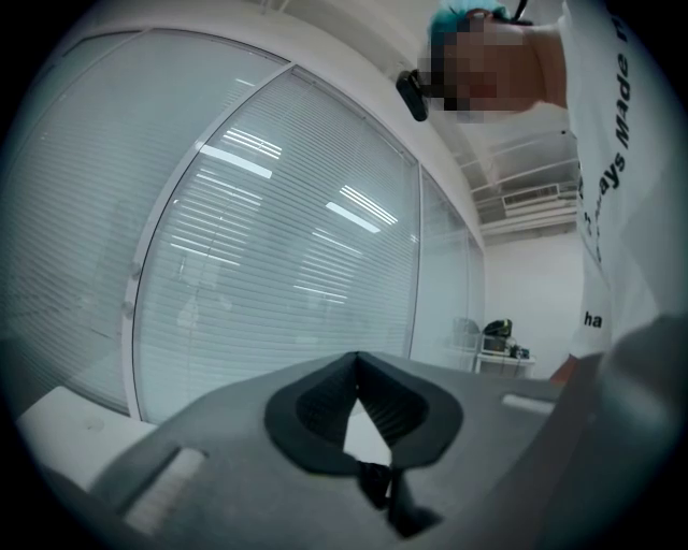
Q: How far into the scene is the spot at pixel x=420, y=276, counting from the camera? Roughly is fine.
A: 1089 millimetres
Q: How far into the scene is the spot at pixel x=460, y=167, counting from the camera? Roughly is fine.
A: 2293 millimetres
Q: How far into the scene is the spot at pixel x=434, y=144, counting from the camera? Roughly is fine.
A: 1675 millimetres
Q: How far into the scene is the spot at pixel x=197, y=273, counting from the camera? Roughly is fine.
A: 407 millimetres
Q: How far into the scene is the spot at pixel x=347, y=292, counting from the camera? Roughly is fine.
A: 734 millimetres
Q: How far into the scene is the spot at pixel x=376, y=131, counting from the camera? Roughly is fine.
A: 981 millimetres
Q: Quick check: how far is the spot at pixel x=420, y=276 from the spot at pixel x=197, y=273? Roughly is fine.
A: 1209 millimetres
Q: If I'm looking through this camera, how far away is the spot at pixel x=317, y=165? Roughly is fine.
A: 679 millimetres
